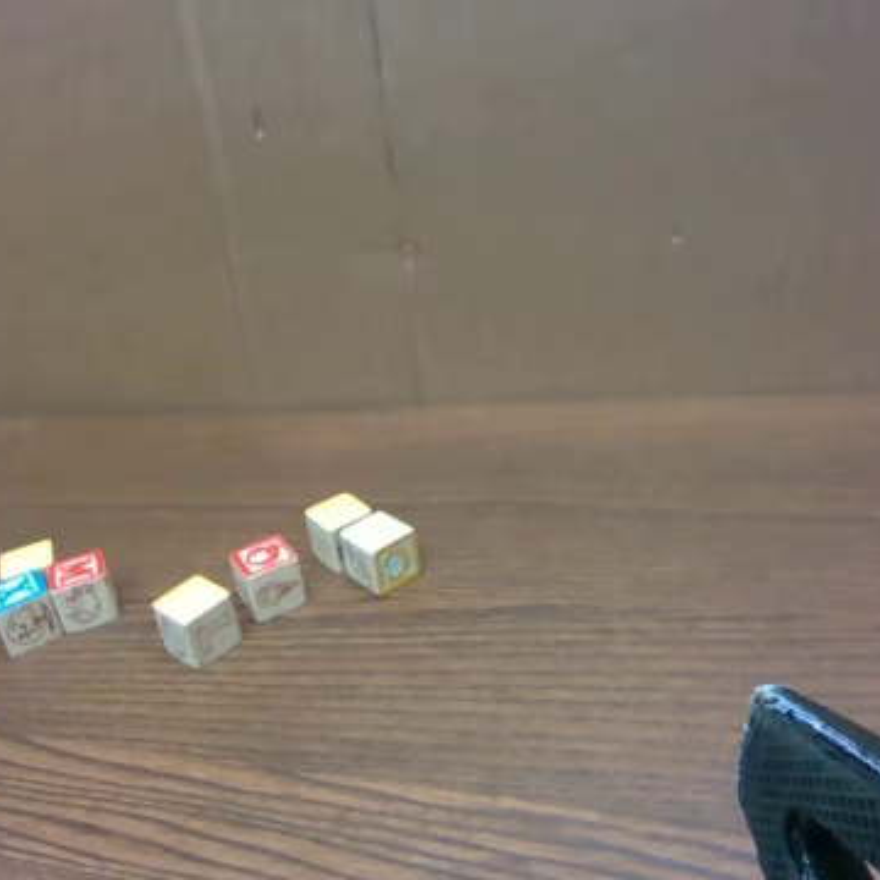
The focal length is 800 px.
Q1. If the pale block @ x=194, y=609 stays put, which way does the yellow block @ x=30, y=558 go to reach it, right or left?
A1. right

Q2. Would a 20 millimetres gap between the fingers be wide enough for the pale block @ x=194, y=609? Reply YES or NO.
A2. NO

